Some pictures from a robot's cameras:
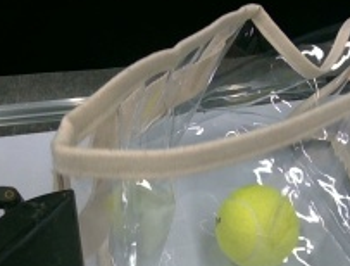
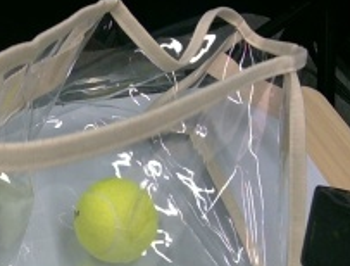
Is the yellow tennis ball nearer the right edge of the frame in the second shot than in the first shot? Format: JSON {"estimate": "no"}
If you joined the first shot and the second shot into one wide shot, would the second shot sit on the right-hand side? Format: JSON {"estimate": "yes"}
